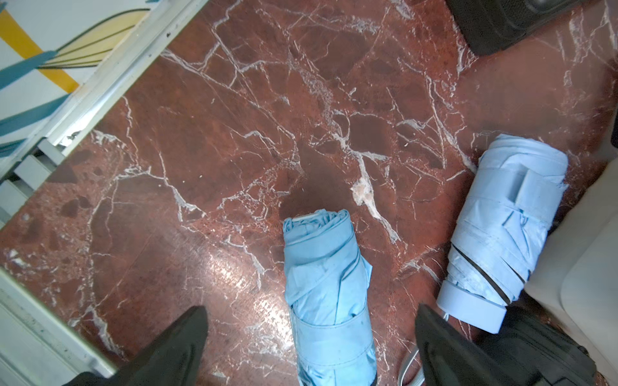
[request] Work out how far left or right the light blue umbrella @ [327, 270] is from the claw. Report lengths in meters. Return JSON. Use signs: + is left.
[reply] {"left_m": -0.013}
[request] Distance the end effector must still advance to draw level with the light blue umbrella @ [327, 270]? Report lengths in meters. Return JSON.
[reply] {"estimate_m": 0.048}
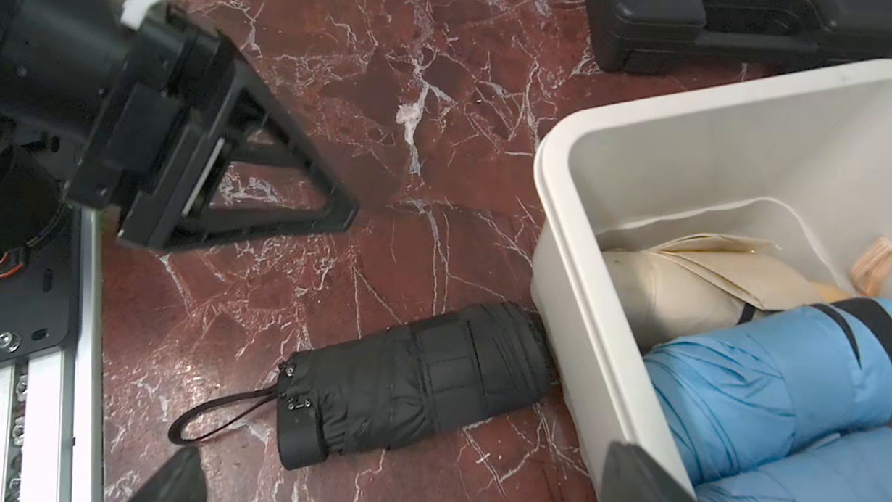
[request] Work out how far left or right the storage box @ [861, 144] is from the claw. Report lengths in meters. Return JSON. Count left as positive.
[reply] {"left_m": -0.248}
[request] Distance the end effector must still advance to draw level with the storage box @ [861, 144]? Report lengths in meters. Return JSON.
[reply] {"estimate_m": 0.190}
